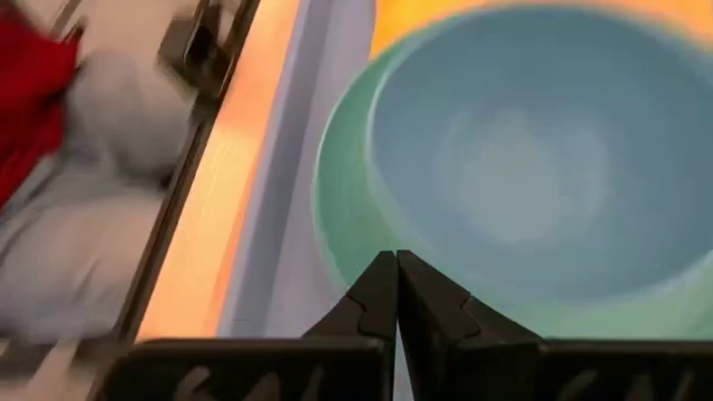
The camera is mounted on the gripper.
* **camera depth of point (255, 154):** 10.6 inches
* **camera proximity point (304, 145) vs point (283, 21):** point (304, 145)
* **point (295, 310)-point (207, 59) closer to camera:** point (295, 310)
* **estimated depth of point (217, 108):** 11.5 inches
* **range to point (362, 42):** 11.4 inches
